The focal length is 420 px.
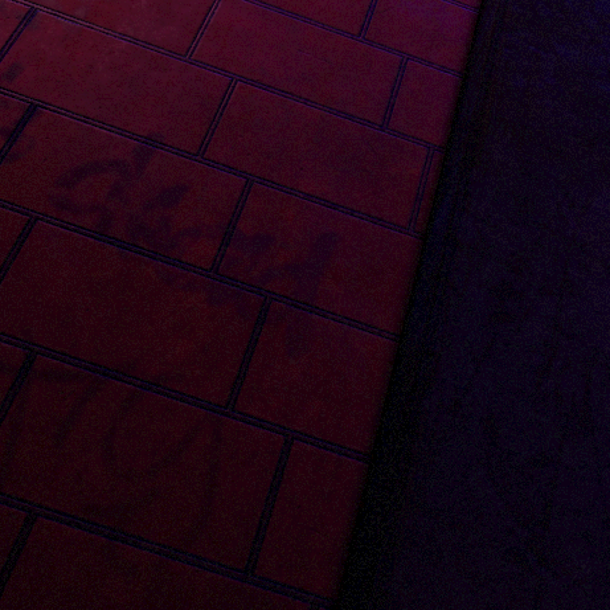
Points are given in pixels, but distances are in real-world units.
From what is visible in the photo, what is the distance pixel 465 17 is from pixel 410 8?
0.31 meters

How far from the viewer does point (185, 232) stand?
1.78 metres

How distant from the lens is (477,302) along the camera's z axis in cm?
152

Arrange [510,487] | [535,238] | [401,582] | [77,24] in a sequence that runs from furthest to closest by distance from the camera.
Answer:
[77,24], [535,238], [510,487], [401,582]

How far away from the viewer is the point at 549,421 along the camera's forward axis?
141 centimetres

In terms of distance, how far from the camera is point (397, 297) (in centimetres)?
183

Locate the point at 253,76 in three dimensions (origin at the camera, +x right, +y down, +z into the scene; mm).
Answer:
(-255, -1100, 2102)

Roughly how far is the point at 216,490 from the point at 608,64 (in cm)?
248

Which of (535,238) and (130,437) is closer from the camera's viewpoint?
(130,437)

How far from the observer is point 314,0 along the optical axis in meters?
2.33

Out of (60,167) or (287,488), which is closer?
(287,488)

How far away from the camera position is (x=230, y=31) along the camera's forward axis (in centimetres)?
217

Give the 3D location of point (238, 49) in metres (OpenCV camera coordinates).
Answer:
(-0.33, -1.25, 2.14)

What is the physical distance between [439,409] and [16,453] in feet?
4.74

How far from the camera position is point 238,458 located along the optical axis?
4.97 feet

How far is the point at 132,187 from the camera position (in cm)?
181

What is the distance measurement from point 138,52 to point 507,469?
2.34 meters

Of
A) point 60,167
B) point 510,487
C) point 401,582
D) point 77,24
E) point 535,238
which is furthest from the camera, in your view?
point 77,24

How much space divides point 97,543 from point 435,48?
2746 millimetres

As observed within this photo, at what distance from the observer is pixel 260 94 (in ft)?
6.80

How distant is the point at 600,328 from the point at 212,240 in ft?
4.95

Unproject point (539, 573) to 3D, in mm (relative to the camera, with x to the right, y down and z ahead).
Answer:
(695, 803, 1244)

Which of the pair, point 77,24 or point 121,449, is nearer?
point 121,449
